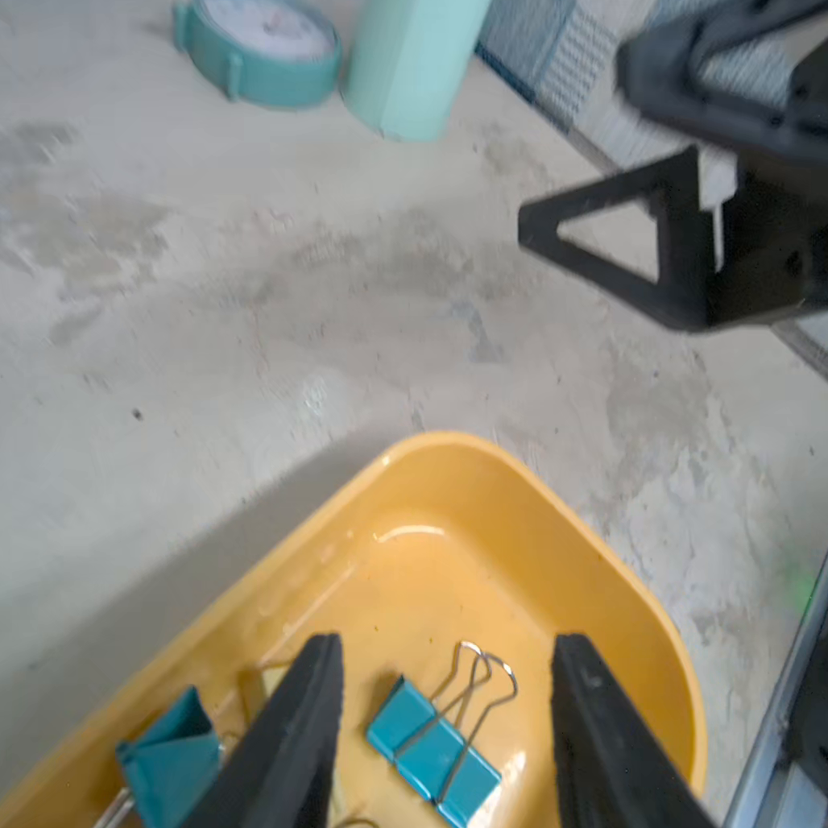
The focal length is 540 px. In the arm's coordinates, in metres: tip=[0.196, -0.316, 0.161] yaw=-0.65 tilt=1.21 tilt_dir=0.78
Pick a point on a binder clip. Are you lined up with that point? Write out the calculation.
Binder clip: pixel (414, 735)
Where the gripper would land if lowered vertically: (308, 764)
Gap right in the picture ≈ 0.038 m
Gap up in the picture ≈ 0.009 m
Picture right, in the arm's axes = (cos(yaw), sin(yaw)) = (cos(-0.65), sin(-0.65)) = (0.796, -0.605)
Picture up, in the arm's axes = (-sin(yaw), cos(yaw)) = (0.605, 0.796)
Move = gap right × picture right + gap up × picture up = 0.038 × (0.796, -0.605) + 0.009 × (0.605, 0.796) = (0.036, -0.016) m
New position = tip + move = (0.196, -0.316) + (0.036, -0.016) = (0.232, -0.332) m
Length of the move = √(0.036² + (-0.016)²) = 0.039 m
Lined up (within 0.02 m)? 0.039 ≥ 0.02, so no
